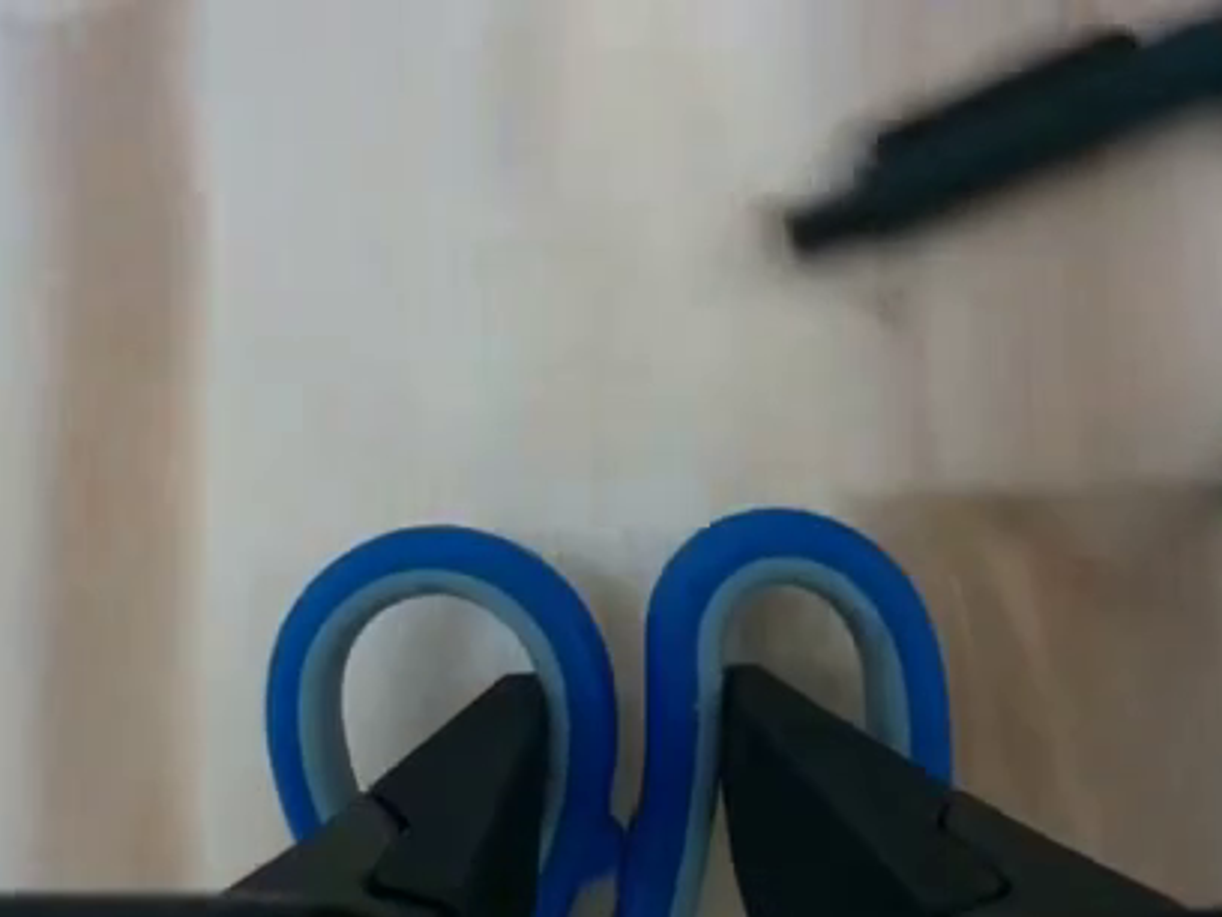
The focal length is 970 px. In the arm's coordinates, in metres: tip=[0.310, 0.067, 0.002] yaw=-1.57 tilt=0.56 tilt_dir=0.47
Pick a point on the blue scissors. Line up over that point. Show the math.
Blue scissors: at (765, 549)
Where the gripper would land: (638, 718)
Error right in the image ≈ 0.015 m
Error up in the image ≈ 0.018 m
Image right, in the arm's axes = (cos(yaw), sin(yaw)) = (cos(-1.57), sin(-1.57)) = (0.001, -1.000)
Image up, in the arm's axes = (-sin(yaw), cos(yaw)) = (1.000, 0.001)
Move = error right · image right + error up · image up = 0.015 · (0.001, -1.000) + 0.018 · (1.000, 0.001) = (0.018, -0.015) m
Target = tip + move = (0.310, 0.067) + (0.018, -0.015) = (0.328, 0.052) m
Distance to move = √(0.018² + (-0.015)²) = 0.023 m
Lined up before the move (within 0.02 m)? 0.023 ≥ 0.02, so no
